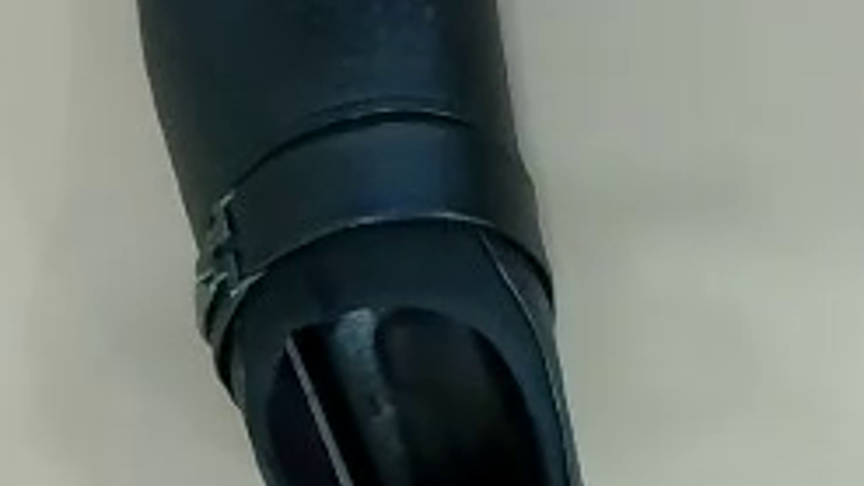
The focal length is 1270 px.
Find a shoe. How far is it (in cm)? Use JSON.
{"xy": [323, 64], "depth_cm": 25.8}
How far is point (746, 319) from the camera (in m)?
0.354
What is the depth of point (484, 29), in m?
0.278
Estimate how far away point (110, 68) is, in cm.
32.7
